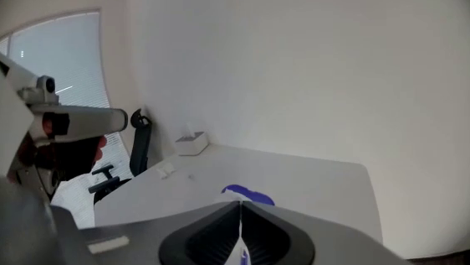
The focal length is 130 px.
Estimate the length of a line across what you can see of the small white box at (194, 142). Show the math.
Real span ≈ 16.4 cm
Edge pixels: (176, 152), (206, 136)
Apparent span = √((206 − 176)² + (152 − 136)²) = 34 px
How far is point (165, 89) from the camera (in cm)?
66.7
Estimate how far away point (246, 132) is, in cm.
48.3
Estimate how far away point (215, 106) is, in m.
0.513
